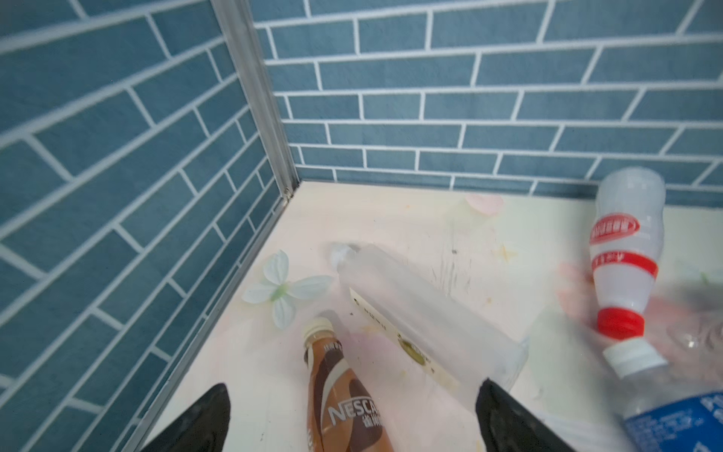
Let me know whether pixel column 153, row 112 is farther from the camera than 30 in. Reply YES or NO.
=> NO.
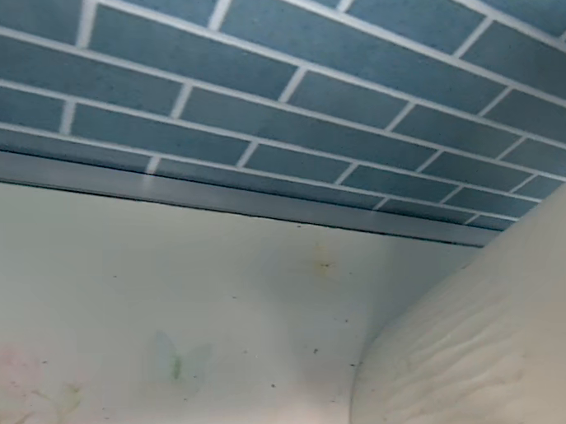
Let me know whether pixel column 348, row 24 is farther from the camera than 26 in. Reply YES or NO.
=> NO.
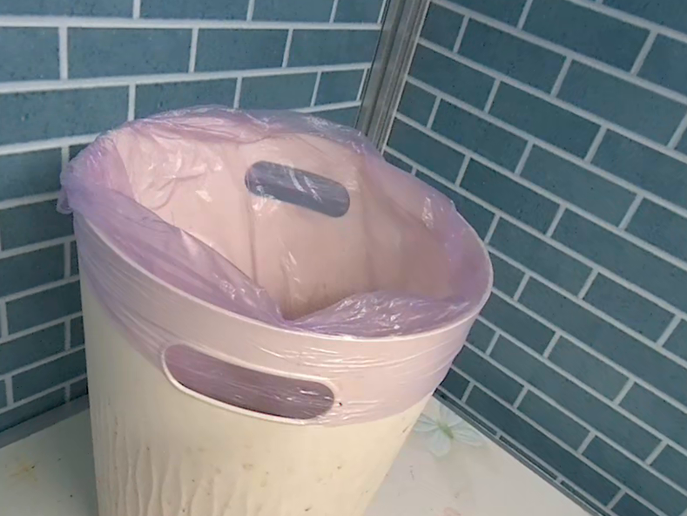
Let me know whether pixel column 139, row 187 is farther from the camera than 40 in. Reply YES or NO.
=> NO.
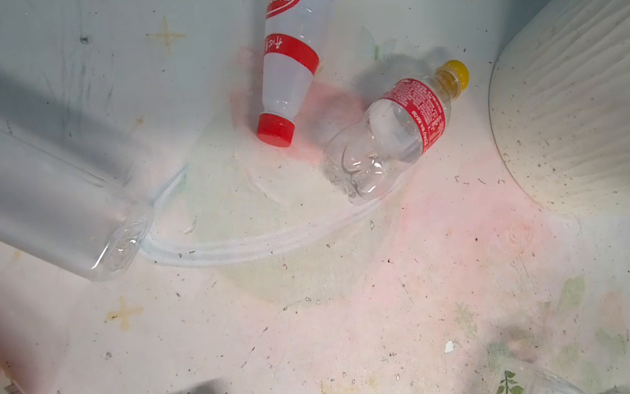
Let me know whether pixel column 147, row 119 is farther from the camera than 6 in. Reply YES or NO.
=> YES.
